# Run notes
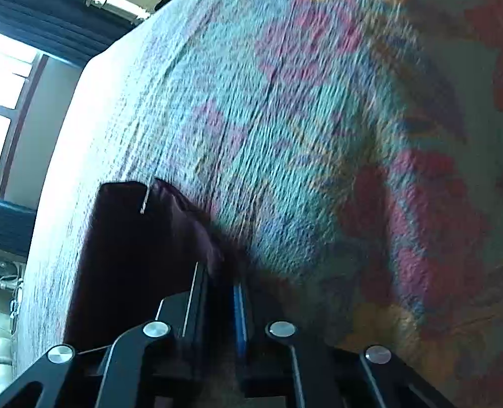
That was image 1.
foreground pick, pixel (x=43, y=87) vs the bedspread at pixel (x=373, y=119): The bedspread at pixel (x=373, y=119)
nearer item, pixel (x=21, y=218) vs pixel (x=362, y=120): Pixel (x=362, y=120)
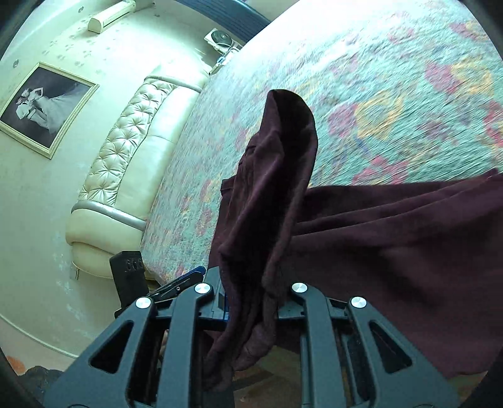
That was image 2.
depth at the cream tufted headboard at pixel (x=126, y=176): 109.6 cm
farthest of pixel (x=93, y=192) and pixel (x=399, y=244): Pixel (x=93, y=192)
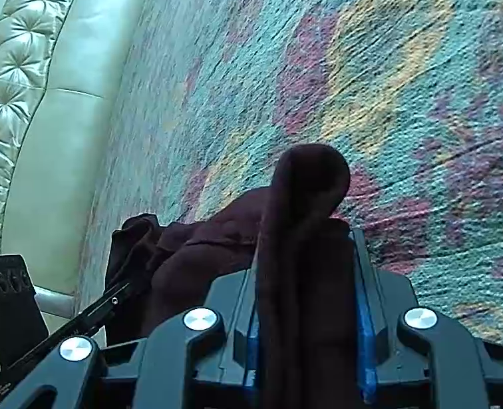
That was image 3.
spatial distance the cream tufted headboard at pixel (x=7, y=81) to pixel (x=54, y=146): 30.7 cm
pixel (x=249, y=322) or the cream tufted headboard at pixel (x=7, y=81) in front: Pixel (x=249, y=322)
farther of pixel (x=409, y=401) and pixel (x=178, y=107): Pixel (x=178, y=107)
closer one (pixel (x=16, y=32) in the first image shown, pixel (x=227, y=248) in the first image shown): Pixel (x=227, y=248) in the first image shown
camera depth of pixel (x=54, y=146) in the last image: 111.5 cm
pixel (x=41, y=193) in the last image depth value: 109.0 cm
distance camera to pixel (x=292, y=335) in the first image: 7.9 cm
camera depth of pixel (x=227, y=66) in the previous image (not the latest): 118.0 cm
